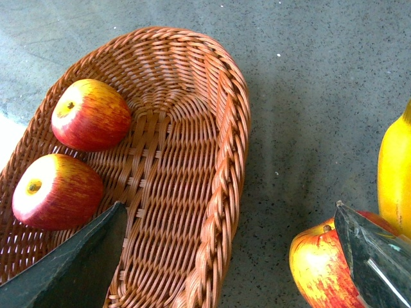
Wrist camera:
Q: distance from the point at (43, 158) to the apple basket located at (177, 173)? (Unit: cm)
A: roughly 12.7 centimetres
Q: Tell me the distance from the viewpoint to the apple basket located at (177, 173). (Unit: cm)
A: roughly 25.7 centimetres
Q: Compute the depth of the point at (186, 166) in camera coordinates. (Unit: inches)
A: roughly 10.2 inches
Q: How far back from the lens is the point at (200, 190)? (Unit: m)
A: roughly 0.244 metres
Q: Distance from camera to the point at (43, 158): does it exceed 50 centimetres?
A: nope
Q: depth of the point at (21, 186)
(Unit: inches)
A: roughly 9.2 inches
